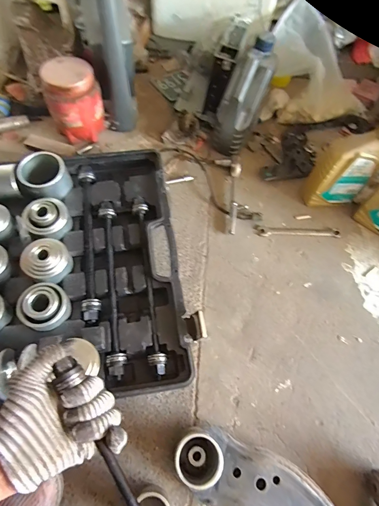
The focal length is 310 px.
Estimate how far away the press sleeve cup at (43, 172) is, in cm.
63.7
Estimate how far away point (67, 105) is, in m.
0.680
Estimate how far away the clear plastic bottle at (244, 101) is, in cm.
71.0
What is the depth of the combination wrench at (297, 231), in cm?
71.2
